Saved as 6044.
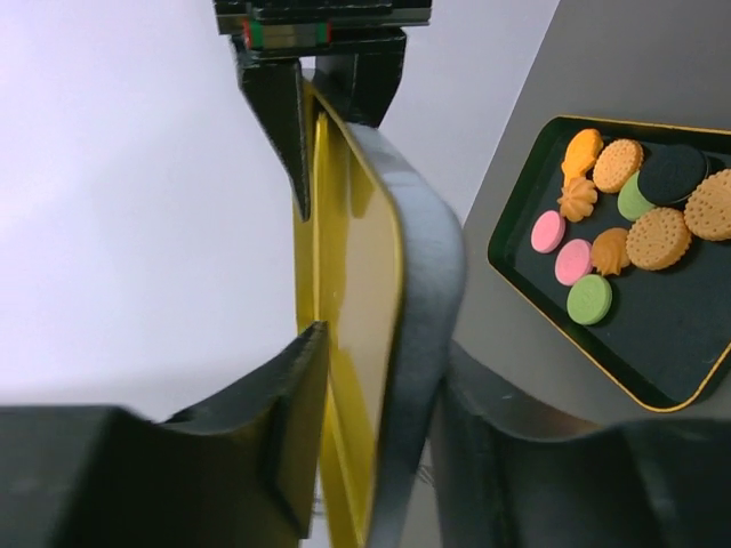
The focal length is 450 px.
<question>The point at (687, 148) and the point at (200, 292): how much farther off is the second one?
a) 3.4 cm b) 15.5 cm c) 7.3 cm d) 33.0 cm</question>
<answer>d)</answer>
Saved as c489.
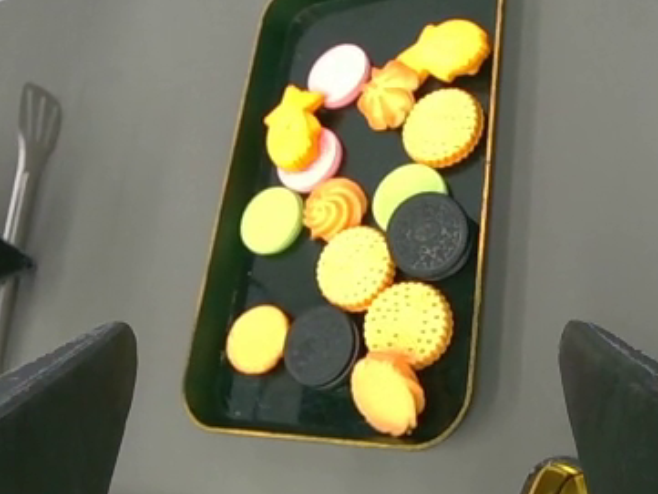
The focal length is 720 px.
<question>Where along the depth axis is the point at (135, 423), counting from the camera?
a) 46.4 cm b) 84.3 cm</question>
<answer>a)</answer>
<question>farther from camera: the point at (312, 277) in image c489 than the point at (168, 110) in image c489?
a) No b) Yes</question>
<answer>a)</answer>
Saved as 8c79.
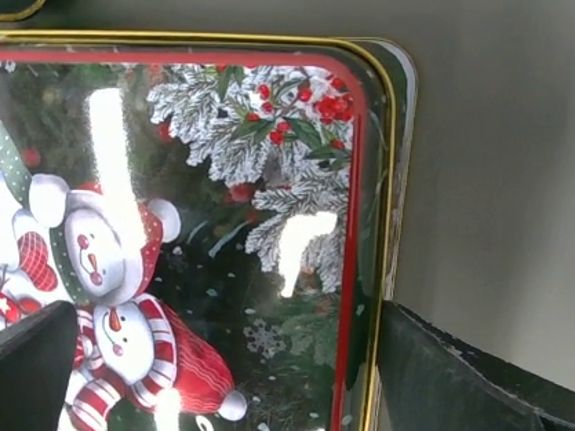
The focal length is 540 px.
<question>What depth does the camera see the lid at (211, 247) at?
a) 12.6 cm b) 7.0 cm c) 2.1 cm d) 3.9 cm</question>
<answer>a)</answer>
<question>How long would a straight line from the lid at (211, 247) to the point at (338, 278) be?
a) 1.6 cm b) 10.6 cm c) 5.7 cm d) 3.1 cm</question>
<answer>d)</answer>
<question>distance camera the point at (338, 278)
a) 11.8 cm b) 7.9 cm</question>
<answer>a)</answer>
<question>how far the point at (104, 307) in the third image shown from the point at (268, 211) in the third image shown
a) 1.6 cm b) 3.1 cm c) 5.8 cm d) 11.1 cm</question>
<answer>c)</answer>
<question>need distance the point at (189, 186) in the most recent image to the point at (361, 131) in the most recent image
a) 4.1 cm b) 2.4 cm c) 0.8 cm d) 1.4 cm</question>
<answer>a)</answer>
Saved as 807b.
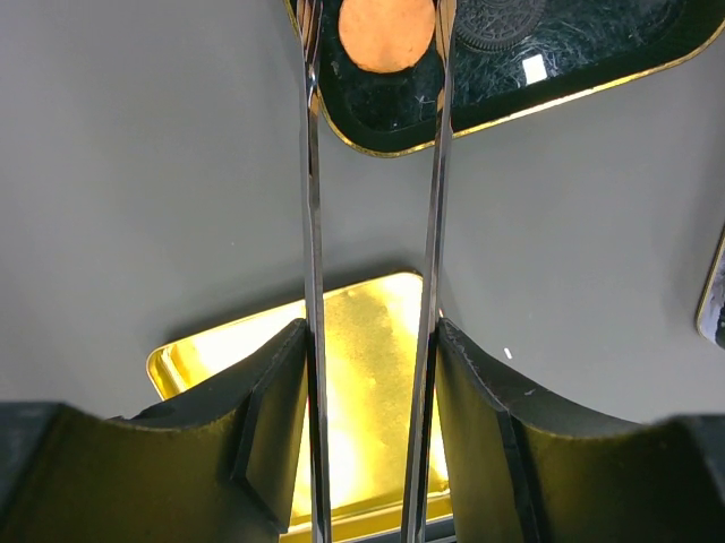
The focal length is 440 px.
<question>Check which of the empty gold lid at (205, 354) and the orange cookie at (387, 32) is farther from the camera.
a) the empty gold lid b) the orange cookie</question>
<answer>a)</answer>
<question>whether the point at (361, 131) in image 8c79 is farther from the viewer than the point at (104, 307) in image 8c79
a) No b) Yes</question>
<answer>a)</answer>
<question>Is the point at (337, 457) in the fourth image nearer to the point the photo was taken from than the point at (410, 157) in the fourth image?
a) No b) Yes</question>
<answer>a)</answer>
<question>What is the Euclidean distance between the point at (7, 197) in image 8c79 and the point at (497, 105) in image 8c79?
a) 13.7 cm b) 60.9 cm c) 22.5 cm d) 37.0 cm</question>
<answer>a)</answer>
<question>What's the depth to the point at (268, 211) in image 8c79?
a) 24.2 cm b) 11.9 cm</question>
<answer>b)</answer>
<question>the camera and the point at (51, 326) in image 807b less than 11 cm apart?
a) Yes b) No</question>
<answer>b)</answer>
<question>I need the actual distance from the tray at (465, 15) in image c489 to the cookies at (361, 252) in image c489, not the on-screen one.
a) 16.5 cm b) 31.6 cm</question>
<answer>a)</answer>
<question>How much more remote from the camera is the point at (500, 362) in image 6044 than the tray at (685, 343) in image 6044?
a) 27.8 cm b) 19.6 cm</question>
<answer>b)</answer>
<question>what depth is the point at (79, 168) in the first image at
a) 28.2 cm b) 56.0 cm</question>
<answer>b)</answer>
